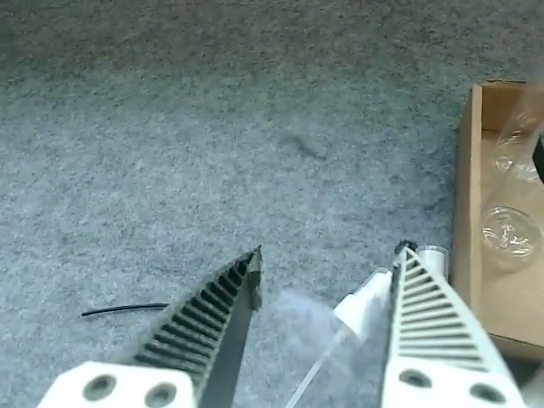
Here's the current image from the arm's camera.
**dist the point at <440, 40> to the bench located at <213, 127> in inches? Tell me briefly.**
8 in

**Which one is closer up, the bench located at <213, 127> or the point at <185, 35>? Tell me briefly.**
The bench located at <213, 127>, by the look of it.

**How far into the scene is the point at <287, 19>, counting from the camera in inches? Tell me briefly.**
It's roughly 14 in from the lens.

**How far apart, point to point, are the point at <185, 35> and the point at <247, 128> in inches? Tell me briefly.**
~5 in

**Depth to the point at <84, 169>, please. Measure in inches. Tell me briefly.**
Looks like 12 in.

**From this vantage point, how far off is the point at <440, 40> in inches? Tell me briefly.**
12 in from the camera.

